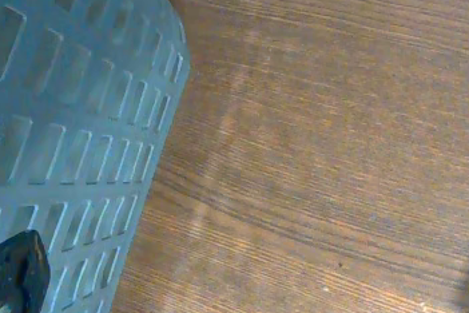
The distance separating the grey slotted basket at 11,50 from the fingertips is 122 mm.
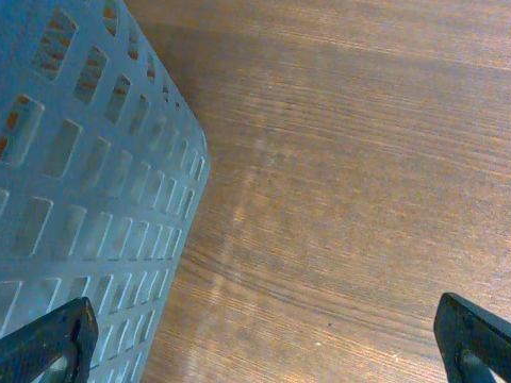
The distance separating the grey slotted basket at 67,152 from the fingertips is 122 mm.
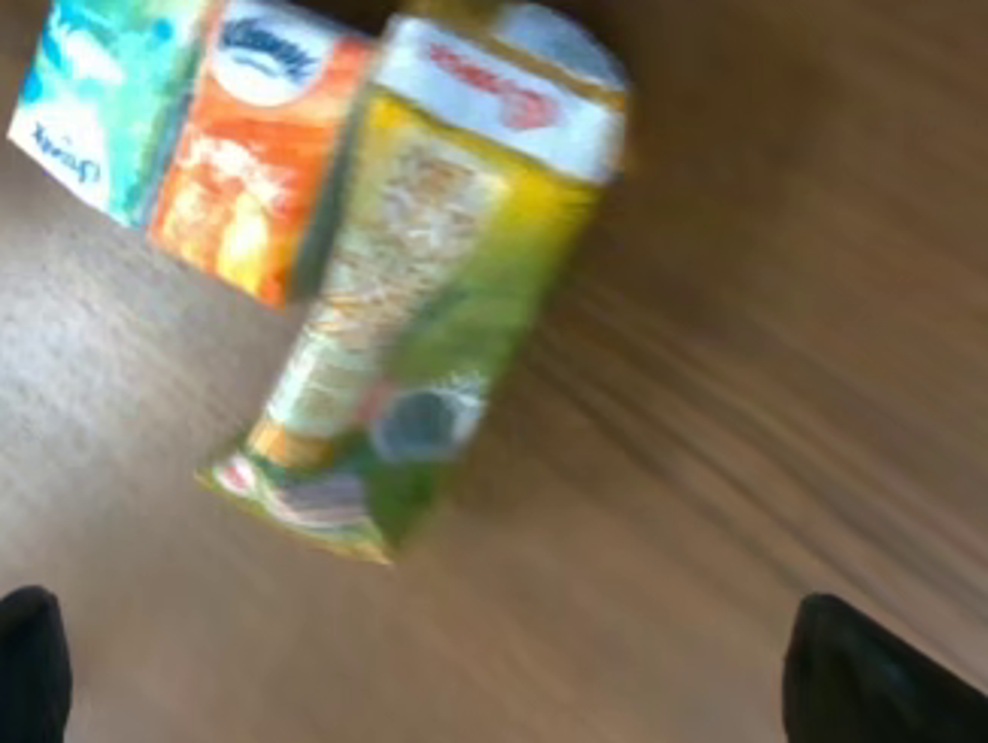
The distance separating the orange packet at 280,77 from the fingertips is 173 mm.
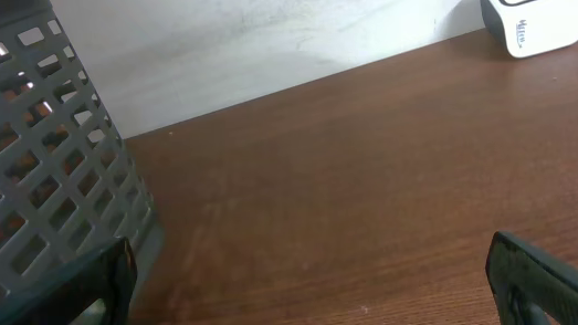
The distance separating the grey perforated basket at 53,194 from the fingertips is 253 mm.
